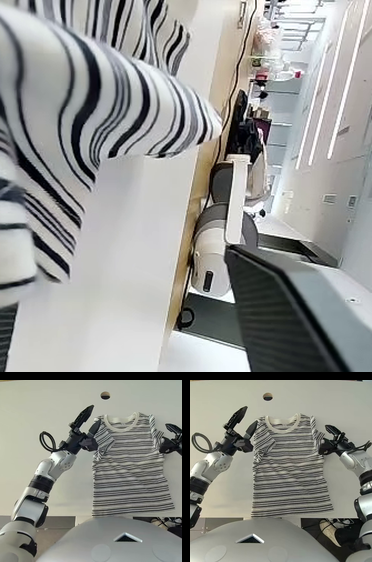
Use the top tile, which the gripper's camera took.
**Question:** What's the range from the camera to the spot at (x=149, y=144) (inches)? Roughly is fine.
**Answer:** It's about 5 inches away.

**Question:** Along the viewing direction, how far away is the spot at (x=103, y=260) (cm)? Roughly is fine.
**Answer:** About 16 centimetres.

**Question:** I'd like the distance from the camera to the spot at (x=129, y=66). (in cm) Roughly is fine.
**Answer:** It's 10 centimetres away.

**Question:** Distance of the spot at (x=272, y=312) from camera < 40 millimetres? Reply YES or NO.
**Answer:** NO

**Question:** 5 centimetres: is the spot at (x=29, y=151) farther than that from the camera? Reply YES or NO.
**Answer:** YES

